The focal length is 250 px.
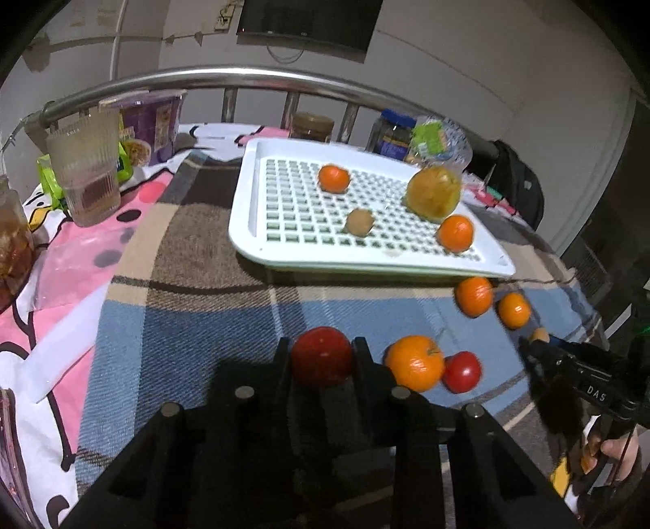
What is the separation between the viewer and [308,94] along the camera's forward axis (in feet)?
1.475

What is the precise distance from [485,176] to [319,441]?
937 mm

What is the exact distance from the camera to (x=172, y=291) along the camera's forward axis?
0.498 ft

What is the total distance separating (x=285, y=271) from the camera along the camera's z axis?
19.5 centimetres

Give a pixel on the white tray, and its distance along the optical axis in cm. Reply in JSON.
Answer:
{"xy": [243, 227], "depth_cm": 16.5}

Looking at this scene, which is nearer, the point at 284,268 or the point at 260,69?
the point at 284,268

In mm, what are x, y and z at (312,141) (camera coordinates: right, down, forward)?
(-13, -206, 332)

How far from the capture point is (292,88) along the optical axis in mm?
426

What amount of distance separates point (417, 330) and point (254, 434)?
0.157 m

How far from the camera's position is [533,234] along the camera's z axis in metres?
0.503

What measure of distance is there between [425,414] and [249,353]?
108mm

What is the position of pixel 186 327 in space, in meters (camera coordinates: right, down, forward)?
(-0.085, 0.030, 0.140)

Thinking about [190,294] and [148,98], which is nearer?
[190,294]

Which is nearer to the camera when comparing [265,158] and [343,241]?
[343,241]

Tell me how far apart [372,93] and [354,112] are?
67 millimetres

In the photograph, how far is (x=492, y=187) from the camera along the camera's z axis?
67.9cm

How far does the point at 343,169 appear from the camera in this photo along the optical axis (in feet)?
0.881

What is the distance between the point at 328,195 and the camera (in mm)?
276
